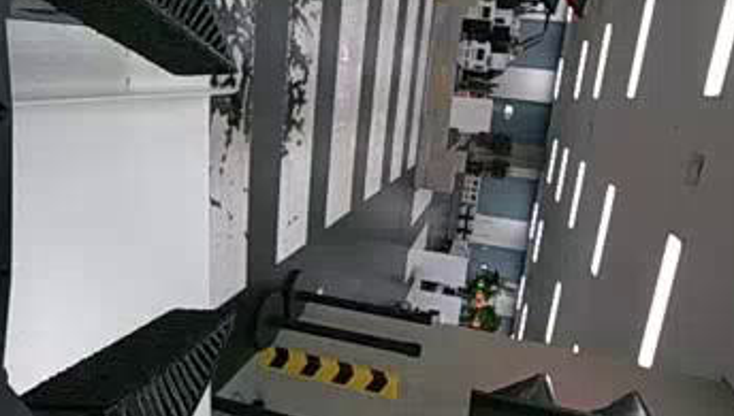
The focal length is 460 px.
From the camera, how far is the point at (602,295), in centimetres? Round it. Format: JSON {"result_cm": 565}
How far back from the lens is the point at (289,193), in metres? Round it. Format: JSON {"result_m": 2.72}
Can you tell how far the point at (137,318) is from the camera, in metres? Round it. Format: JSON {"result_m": 0.56}
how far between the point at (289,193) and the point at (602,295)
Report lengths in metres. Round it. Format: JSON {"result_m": 4.66}
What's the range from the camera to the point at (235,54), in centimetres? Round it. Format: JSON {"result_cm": 197}
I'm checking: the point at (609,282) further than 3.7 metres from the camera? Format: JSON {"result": true}
